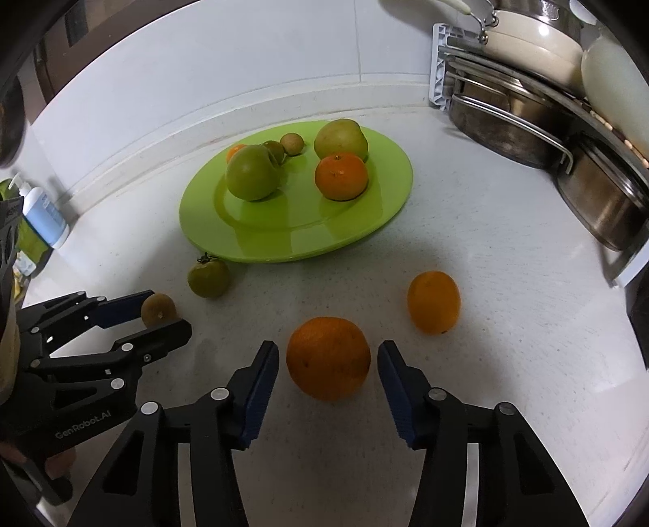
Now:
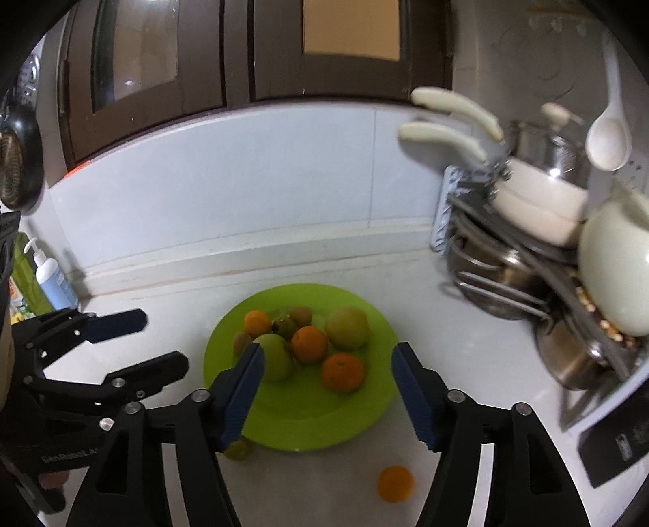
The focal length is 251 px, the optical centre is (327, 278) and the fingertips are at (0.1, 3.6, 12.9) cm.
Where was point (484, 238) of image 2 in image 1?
[486, 71]
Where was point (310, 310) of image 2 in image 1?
[301, 138]
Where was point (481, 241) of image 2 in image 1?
[483, 73]
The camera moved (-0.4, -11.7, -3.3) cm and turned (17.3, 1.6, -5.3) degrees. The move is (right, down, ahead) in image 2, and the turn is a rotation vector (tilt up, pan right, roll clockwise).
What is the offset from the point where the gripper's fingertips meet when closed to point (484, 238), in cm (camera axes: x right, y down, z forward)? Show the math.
In image 1: (486, 71)
Lens distortion: too large to triangulate
Estimated depth ~ 27.7 cm
Right of the camera ~ 20.4 cm
Down from the camera ~ -5.1 cm
Offset = (right, down, depth) - fingertips = (20.4, -5.1, 27.7) - (0.1, 3.6, 12.9) = (20.3, -8.7, 14.8) cm
Would the fingertips close on that exact spot? no
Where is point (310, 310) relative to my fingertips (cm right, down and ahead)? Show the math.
In image 1: (301, 138)
Lens distortion: too large to triangulate
Estimated depth ~ 30.6 cm
Right of the camera = (x - centre x) * depth / focal length = (310 - 327) * 30.6 / 251 = -2.1 cm
Down from the camera = (y - centre y) * depth / focal length = (310 - 278) * 30.6 / 251 = 3.9 cm
Offset = (right, down, depth) - fingertips = (-2.1, 3.9, 30.6) - (0.1, 3.6, 12.9) = (-2.2, 0.3, 17.7) cm
Would the fingertips close on that exact spot? no
